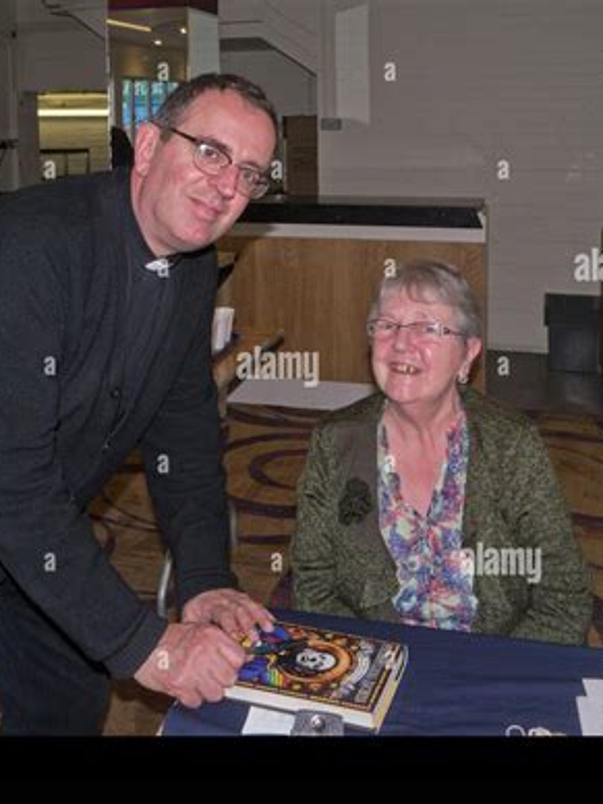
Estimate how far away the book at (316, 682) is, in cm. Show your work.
Edges: (247, 656), (397, 689)
Real size: about 21.1 cm
Apparent size = sqrt((397 - 247)^2 + (689 - 656)^2) = 154 px
Focal length: about 1080 px
Distance = focal length * real size / apparent size = 1080 * 21.1 / 154 = 148.0 cm
